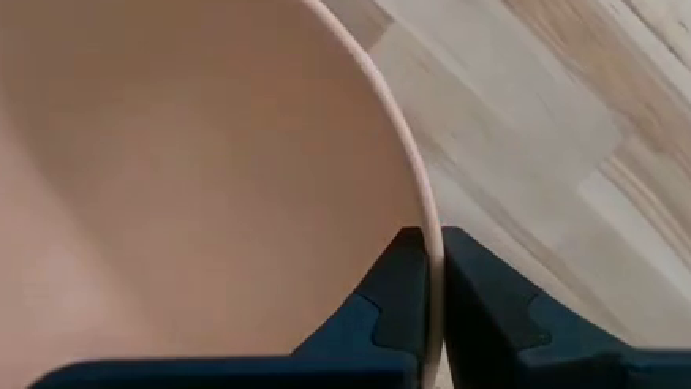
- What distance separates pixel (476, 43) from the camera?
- Pixel (476, 43) sits 27.3 cm from the camera.
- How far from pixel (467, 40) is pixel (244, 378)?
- The direct distance between pixel (244, 378) and pixel (467, 40) works out to 26.6 cm.
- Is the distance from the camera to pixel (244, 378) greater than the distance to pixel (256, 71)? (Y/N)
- N
